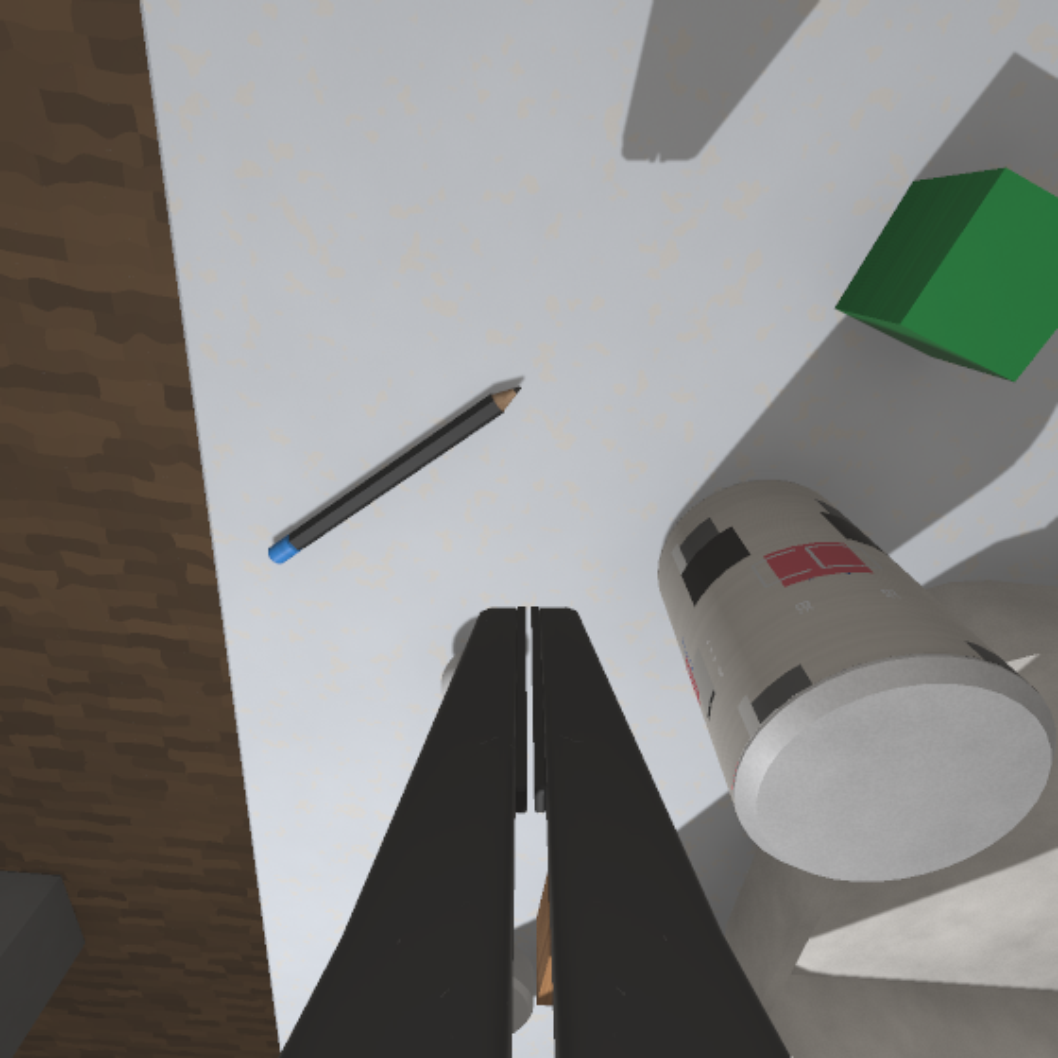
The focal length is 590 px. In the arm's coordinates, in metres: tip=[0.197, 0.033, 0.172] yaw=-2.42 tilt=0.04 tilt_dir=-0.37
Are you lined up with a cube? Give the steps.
Cube: pixel (966, 273)
Spot straight below the gripper: (532, 432)
Offset right in the picture ≈ 0.114 m
Offset up in the picture ≈ 0.053 m
Picture right, in the arm's axes = (cos(yaw), sin(yaw)) = (cos(-2.42), sin(-2.42)) = (-0.751, -0.661)
Picture up, in the arm's axes = (-sin(yaw), cos(yaw)) = (0.661, -0.751)
Move = offset right × picture right + offset up × picture up = 0.114 × (-0.751, -0.661) + 0.053 × (0.661, -0.751) = (-0.051, -0.115) m
New position = tip + move = (0.197, 0.033) + (-0.051, -0.115) = (0.146, -0.082) m
Length of the move = √((-0.051)² + (-0.115)²) = 0.126 m
Lined up (within 0.02 m)? 0.126 ≥ 0.02, so no
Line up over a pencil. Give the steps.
Pencil: pixel (393, 475)
Spot straight below the gripper: (532, 432)
Offset right in the picture ≈ -0.050 m
Offset up in the picture ≈ -0.013 m
Picture right, in the arm's axes = (cos(yaw), sin(yaw)) = (cos(-2.42), sin(-2.42)) = (-0.751, -0.661)
Picture up, in the arm's axes = (-sin(yaw), cos(yaw)) = (0.661, -0.751)
Move = offset right × picture right + offset up × picture up = -0.050 × (-0.751, -0.661) + (-0.013) × (0.661, -0.751) = (0.029, 0.043) m
New position = tip + move = (0.197, 0.033) + (0.029, 0.043) = (0.226, 0.076) m
Length of the move = √(0.029² + 0.043²) = 0.052 m
Already lined up (within 0.02 m)? 0.052 ≥ 0.02, so no
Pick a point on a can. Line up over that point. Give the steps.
Can: pixel (845, 692)
Spot straight below the gripper: (532, 432)
Offset right in the picture ≈ 0.068 m
Offset up in the picture ≈ -0.025 m
Picture right, in the arm's axes = (cos(yaw), sin(yaw)) = (cos(-2.42), sin(-2.42)) = (-0.751, -0.661)
Picture up, in the arm's axes = (-sin(yaw), cos(yaw)) = (0.661, -0.751)
Move = offset right × picture right + offset up × picture up = 0.068 × (-0.751, -0.661) + (-0.025) × (0.661, -0.751) = (-0.068, -0.026) m
New position = tip + move = (0.197, 0.033) + (-0.068, -0.026) = (0.129, 0.007) m
Length of the move = √((-0.068)² + (-0.026)²) = 0.073 m
Already lined up (within 0.02 m)? 0.073 ≥ 0.02, so no
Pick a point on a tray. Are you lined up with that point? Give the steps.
Tray: pixel (930, 932)
Spot straight below the gripper: (532, 432)
Offset right in the picture ≈ 0.227 m
Offset up in the picture ≈ -0.299 m
Picture right, in the arm's axes = (cos(yaw), sin(yaw)) = (cos(-2.42), sin(-2.42)) = (-0.751, -0.661)
Picture up, in the arm's axes = (-sin(yaw), cos(yaw)) = (0.661, -0.751)
Move = offset right × picture right + offset up × picture up = 0.227 × (-0.751, -0.661) + (-0.299) × (0.661, -0.751) = (-0.368, 0.075) m
New position = tip + move = (0.197, 0.033) + (-0.368, 0.075) = (-0.171, 0.108) m
Length of the move = √((-0.368)² + 0.075²) = 0.376 m
Lined up (within 0.02 m)? 0.376 ≥ 0.02, so no
